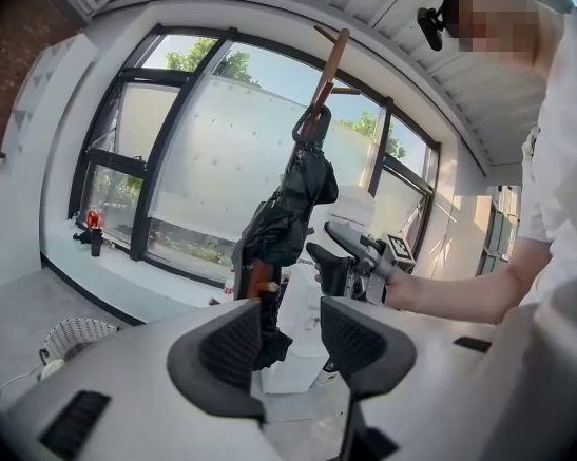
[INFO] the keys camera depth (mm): Keys not visible.
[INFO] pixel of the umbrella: 290,200
